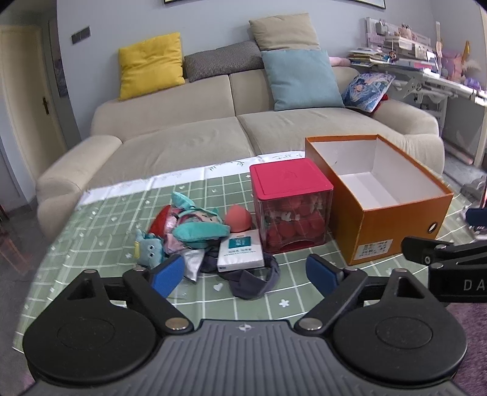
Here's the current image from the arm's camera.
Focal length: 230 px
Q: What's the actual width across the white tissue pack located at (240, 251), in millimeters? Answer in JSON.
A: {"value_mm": 71}
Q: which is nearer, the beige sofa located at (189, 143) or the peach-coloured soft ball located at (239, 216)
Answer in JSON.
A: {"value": "peach-coloured soft ball"}
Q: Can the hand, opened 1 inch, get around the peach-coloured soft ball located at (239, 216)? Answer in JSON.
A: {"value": false}
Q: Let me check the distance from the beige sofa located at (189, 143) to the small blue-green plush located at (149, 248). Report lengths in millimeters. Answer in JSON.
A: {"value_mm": 599}
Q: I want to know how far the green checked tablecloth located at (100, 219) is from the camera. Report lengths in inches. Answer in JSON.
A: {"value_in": 20.9}
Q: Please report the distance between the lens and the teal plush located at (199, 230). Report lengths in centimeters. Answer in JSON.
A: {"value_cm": 38.5}
